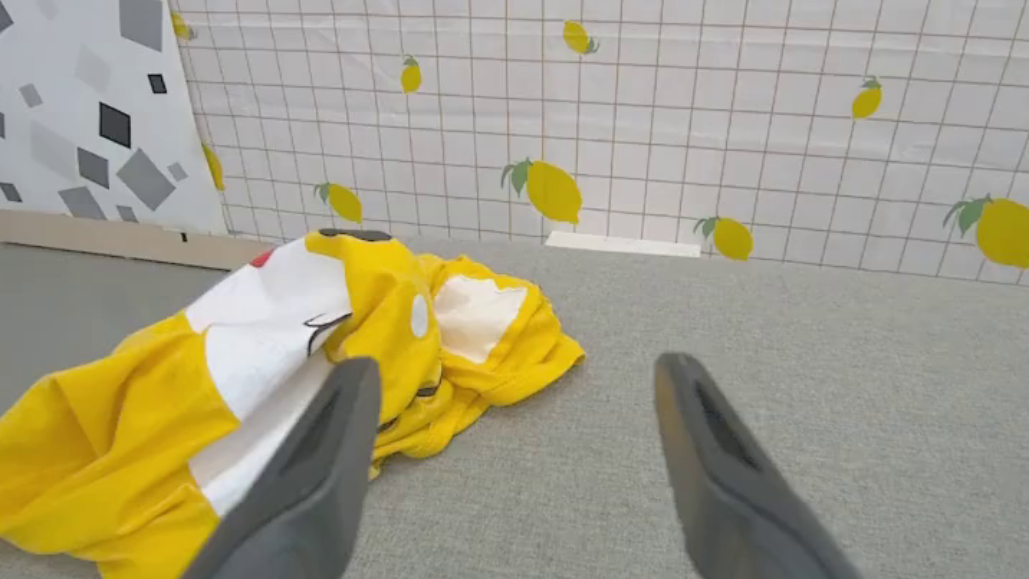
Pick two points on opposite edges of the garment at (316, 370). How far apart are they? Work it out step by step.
True size ≈ 24.9 cm
Edge pixels: (15, 545), (489, 271)
Size in pixels = √((489 - 15)² + (545 - 271)²) = 547 px
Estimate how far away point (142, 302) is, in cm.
116.8
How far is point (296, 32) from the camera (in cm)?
97.2
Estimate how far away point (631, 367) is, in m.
0.36
